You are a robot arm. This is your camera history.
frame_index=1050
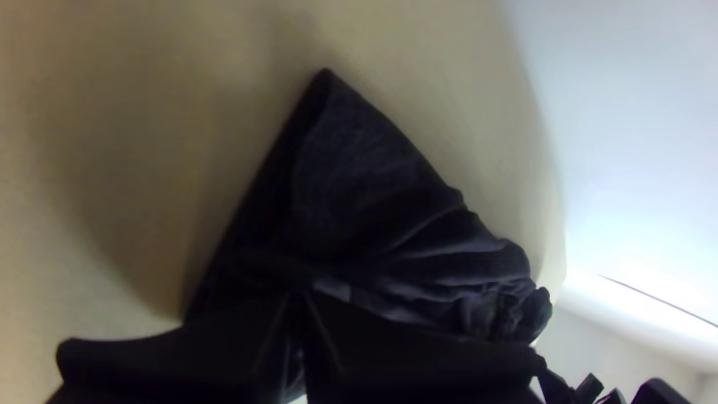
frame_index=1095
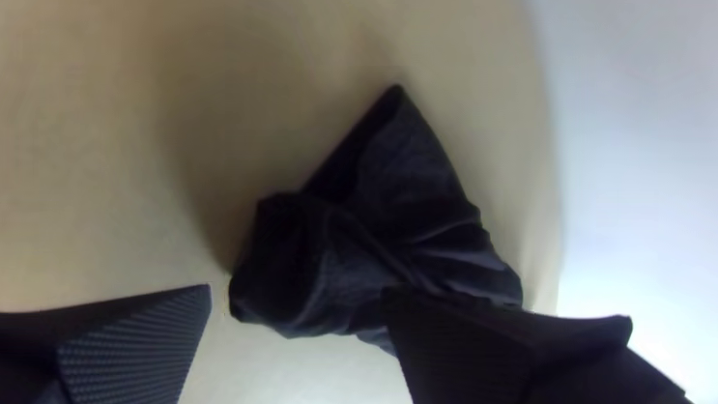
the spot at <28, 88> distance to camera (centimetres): 8.3
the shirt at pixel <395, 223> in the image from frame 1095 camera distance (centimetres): 19.2
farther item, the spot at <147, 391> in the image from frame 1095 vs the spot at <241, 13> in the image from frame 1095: spot at <241, 13> in the image from frame 1095
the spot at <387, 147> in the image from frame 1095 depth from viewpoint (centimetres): 19.7
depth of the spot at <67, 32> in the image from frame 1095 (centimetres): 8.7
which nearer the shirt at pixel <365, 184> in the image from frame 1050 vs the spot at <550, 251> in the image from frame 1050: shirt at pixel <365, 184> in the image from frame 1050
